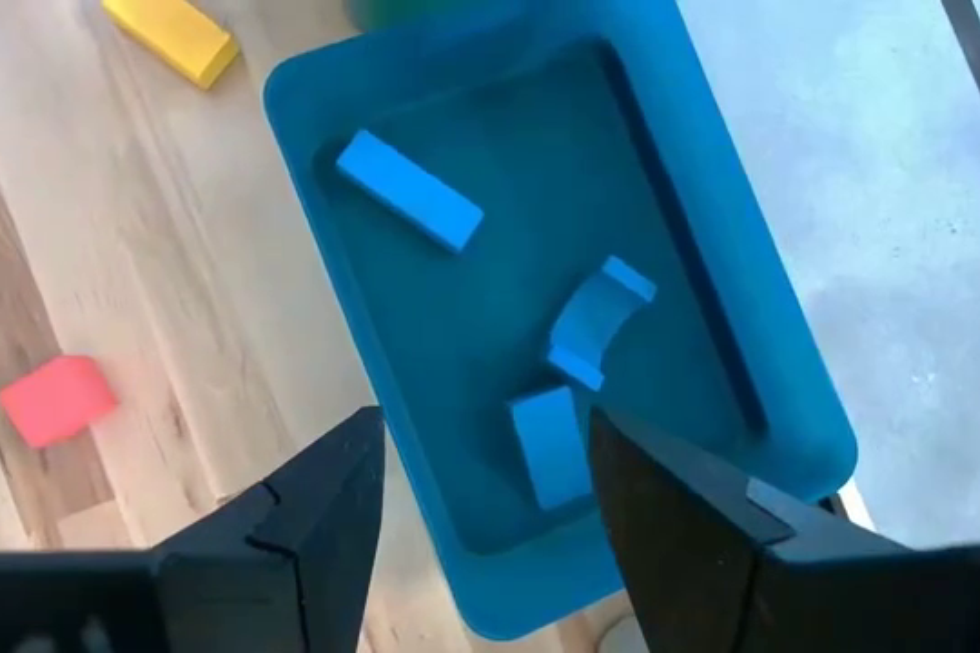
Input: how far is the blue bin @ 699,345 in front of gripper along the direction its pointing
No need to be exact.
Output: 20 centimetres
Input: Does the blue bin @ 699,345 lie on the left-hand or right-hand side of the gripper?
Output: right
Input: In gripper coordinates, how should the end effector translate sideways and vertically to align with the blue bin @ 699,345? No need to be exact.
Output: 13 centimetres right and 6 centimetres down
